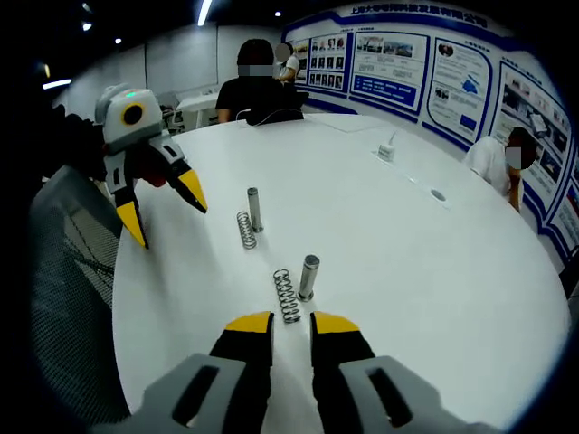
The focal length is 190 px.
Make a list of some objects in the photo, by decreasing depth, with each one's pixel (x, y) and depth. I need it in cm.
white table: [198, 104]; 149.6 cm
small white bottle: [385, 153]; 40.8 cm
metal spring: [249, 240]; 21.4 cm
metal pin: [252, 195]; 19.5 cm
metal spring: [281, 278]; 18.1 cm
metal pin: [311, 262]; 13.3 cm

